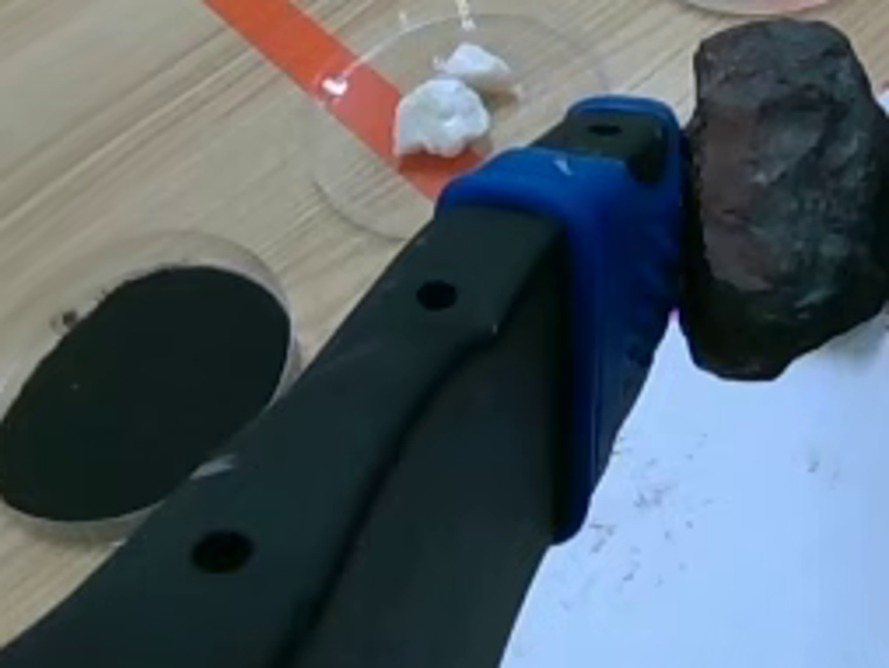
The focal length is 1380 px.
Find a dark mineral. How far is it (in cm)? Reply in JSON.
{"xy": [789, 141], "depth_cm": 14.4}
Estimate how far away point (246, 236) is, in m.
0.389
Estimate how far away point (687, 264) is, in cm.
14.9
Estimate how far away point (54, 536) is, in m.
0.332
